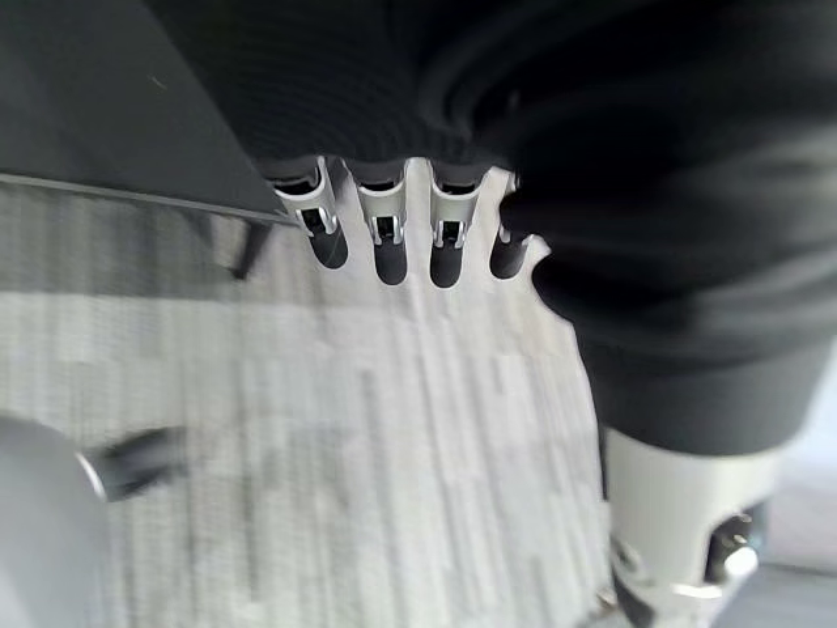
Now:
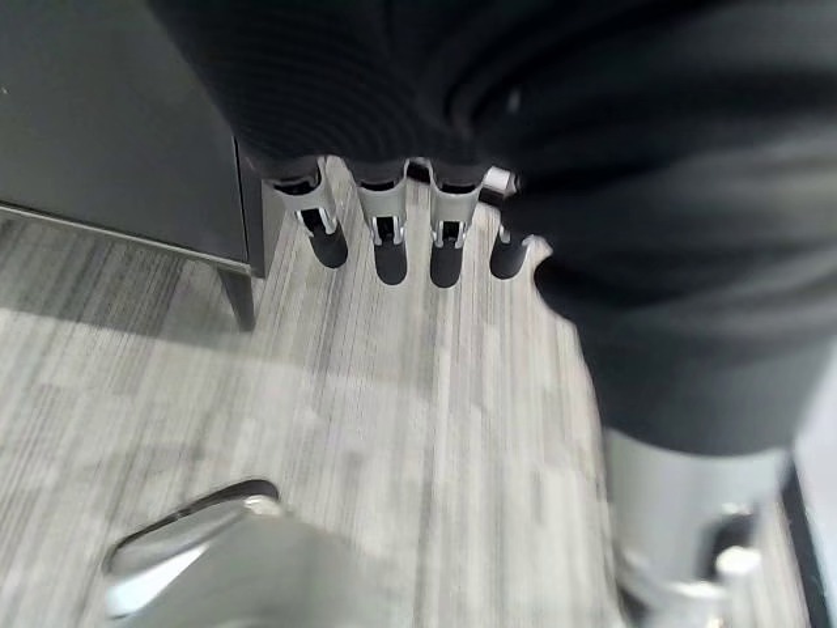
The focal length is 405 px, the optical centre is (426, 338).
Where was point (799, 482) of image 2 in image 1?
hidden
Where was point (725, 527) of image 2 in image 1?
on the gripper
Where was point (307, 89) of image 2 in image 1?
on the gripper
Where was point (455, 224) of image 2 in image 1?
on the gripper
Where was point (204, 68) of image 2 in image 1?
on the gripper
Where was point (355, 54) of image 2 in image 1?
on the gripper
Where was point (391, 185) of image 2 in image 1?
on the gripper
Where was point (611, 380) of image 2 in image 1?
on the gripper
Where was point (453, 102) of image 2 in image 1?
on the gripper
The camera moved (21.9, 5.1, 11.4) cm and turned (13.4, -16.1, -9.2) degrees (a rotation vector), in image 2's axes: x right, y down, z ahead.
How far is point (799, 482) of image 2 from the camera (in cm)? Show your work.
Match in image 1: hidden, so can't triangulate
Depth by eye ≈ 87.9 cm
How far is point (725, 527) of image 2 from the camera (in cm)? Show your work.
Match in image 1: it moves with the camera, so can't triangulate
Depth by eye ≈ 7.8 cm
